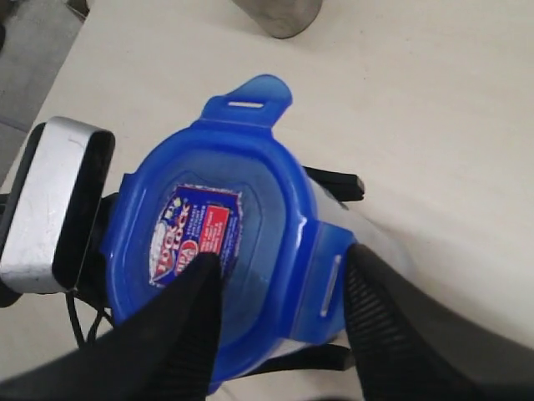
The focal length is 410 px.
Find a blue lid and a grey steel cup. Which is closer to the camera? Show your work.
Blue lid: at (221, 190), depth ≈ 12.6 cm
Grey steel cup: at (282, 18), depth ≈ 34.3 cm
Depths: 12.6 < 34.3
Answer: blue lid
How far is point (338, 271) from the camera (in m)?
0.116
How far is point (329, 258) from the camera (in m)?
0.113
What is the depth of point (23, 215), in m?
0.166
